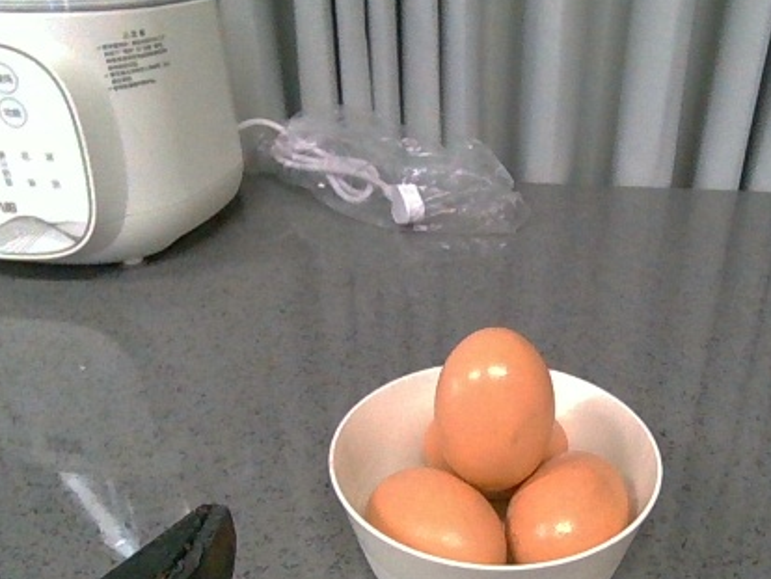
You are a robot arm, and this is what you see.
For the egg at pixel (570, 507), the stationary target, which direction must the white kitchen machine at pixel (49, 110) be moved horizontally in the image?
right

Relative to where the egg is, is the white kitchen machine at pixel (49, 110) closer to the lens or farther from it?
farther

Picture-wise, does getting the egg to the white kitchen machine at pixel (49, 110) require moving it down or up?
up

